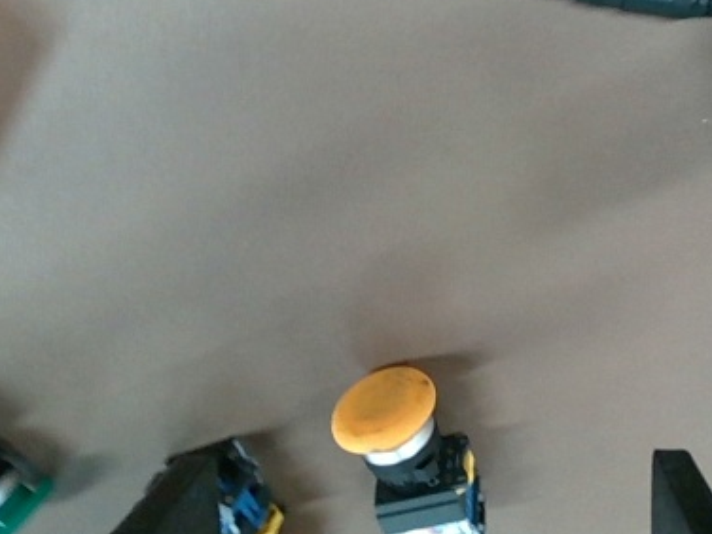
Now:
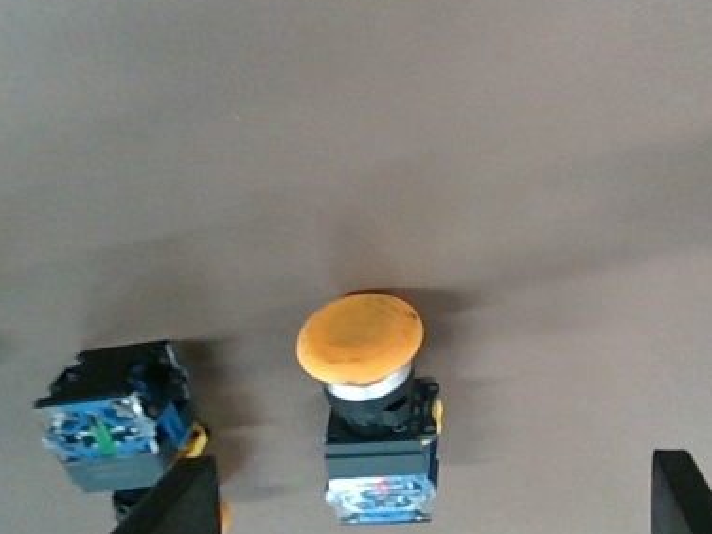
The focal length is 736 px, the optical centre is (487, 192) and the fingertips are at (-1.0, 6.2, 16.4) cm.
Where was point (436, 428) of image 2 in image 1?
[468, 477]
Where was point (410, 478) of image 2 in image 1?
[455, 525]
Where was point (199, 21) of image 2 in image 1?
[199, 173]
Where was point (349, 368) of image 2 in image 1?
[374, 438]
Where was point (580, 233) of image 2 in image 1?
[559, 283]
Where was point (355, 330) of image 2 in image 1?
[377, 403]
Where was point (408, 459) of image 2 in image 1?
[446, 509]
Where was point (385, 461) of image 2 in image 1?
[426, 513]
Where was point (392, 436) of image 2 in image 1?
[428, 490]
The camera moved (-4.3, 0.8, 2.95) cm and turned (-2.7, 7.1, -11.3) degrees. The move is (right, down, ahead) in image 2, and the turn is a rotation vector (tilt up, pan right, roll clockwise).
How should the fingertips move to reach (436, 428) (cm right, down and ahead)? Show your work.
In image 1: (468, 477)
Lens distortion: small
With the camera's turn undone = (468, 477) rotated by (2.7, -7.1, 11.3) degrees = (325, 424)
Shift in x = 325 - 436 = -111 px
Pixels from centre = 325 - 487 = -162 px
Depth = (focal length · move right - pixels from centre · move ahead) / shift = (736 · (-4.3) - (-162) · 2.95) / (-111) = (-3164.8 - (-477.9)) / (-111) = -2686.9 / (-111) = 24.2 cm
Right of the camera = (x - centre x) · depth / focal length = (436 - 487) · 24.2 / 736 = -1.7 cm
Down from the camera = (y - centre y) · depth / focal length = (428 - 192) · 24.2 / 736 = 7.8 cm
From the fingertips = (right, down, depth) - fingertips = (-1.7, 7.8, 24.2) - (-1.0, 6.2, 16.4) = (-0.7, 1.6, 7.8) cm
Is that point where the fingertips would close? no
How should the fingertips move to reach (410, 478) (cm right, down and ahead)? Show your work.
In image 1: (455, 525)
Lens distortion: small
With the camera's turn undone = (455, 525) rotated by (2.7, -7.1, 11.3) degrees = (303, 468)
Shift in x = 303 - 410 = -107 px
Pixels from centre = 303 - 487 = -184 px
Depth = (focal length · move right - pixels from centre · move ahead) / shift = (736 · (-4.3) - (-184) · 2.95) / (-107) = (-3164.8 - (-542.8)) / (-107) = -2622 / (-107) = 24.5 cm
Right of the camera = (x - centre x) · depth / focal length = (410 - 487) · 24.5 / 736 = -2.6 cm
Down from the camera = (y - centre y) · depth / focal length = (478 - 192) · 24.5 / 736 = 9.5 cm
From the fingertips = (right, down, depth) - fingertips = (-2.6, 9.5, 24.5) - (-1.0, 6.2, 16.4) = (-1.6, 3.3, 8.1) cm
Is that point where the fingertips would close? no
